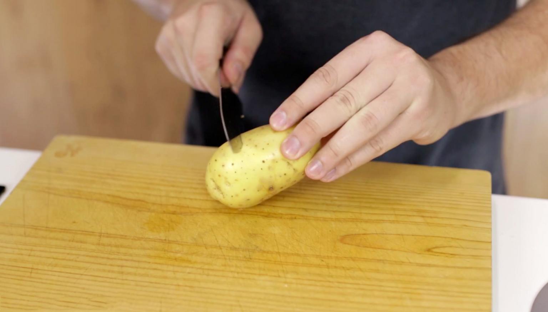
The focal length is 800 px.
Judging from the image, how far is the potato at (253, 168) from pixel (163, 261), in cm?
10.1 cm
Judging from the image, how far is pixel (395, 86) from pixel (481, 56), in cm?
12.8 cm
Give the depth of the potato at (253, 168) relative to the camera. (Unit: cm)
63.4 cm
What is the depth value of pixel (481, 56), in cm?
69.6 cm
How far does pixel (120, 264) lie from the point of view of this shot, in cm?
61.7 cm
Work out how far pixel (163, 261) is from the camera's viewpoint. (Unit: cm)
61.9 cm
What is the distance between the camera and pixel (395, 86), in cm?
60.8 cm
